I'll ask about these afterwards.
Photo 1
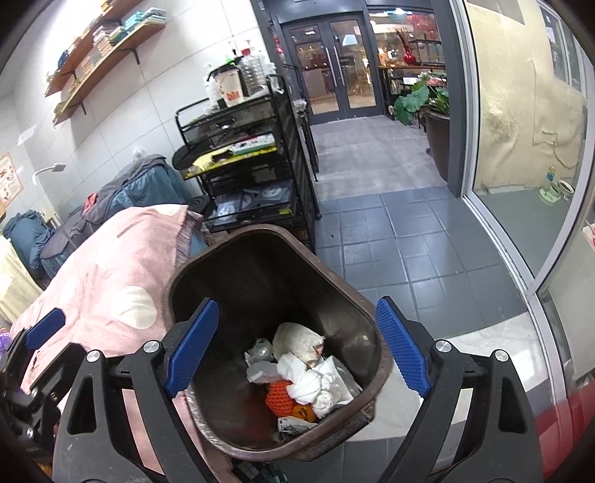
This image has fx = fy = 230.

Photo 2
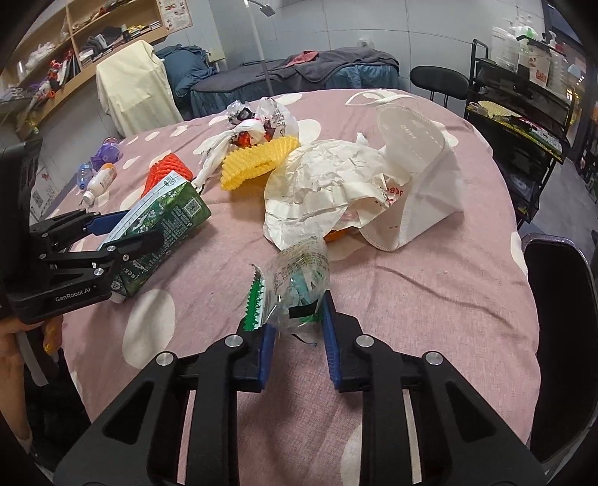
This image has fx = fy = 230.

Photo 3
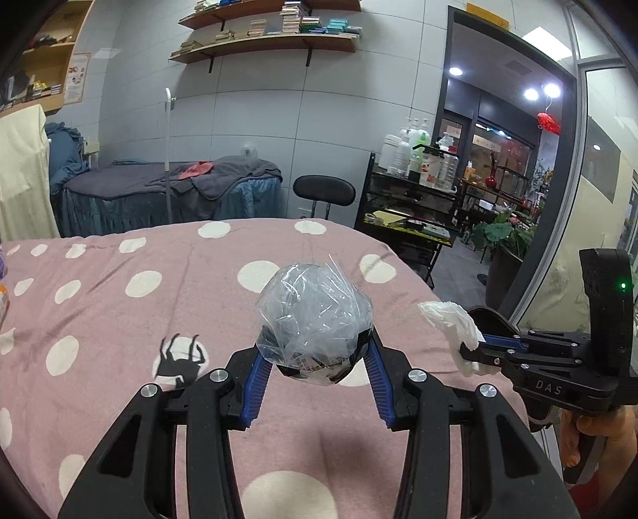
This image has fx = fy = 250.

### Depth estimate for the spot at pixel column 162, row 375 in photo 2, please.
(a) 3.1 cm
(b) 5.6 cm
b

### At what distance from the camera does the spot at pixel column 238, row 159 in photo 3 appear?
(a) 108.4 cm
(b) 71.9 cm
a

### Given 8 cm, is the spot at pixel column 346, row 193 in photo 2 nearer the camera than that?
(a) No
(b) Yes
a

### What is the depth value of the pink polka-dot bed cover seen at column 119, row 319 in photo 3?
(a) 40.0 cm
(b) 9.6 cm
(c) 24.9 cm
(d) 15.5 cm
c

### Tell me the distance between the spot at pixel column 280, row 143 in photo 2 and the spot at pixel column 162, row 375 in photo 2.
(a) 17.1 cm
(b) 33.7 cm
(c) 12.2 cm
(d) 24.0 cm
d

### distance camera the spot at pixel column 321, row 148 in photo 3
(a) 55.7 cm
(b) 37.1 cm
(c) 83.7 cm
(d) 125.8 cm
d

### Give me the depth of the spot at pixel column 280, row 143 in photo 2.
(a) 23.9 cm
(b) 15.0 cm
a

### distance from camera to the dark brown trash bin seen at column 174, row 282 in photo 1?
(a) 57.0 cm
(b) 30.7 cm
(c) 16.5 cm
b

